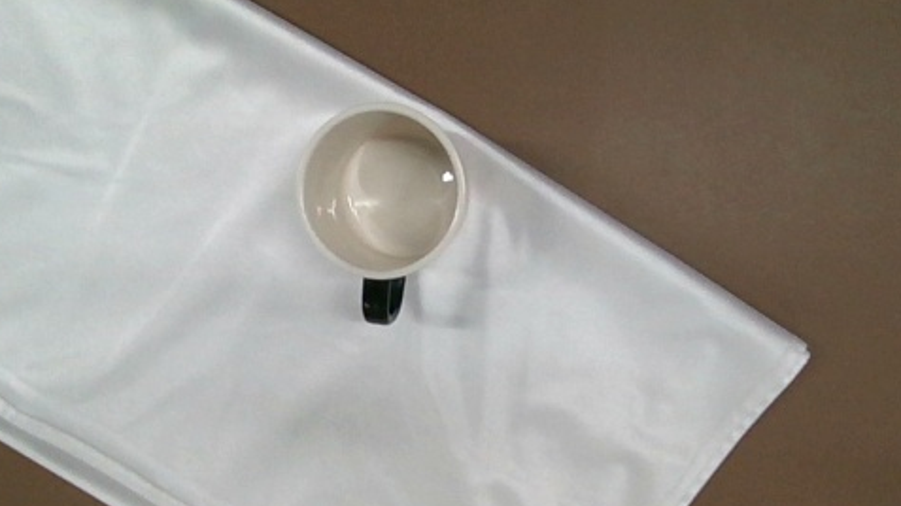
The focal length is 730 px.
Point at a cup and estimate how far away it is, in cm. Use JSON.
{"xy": [382, 170], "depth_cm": 47.8}
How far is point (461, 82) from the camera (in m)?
0.467
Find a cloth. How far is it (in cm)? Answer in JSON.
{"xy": [87, 265], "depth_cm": 50.7}
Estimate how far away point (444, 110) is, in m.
0.471
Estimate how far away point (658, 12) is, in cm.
45.1
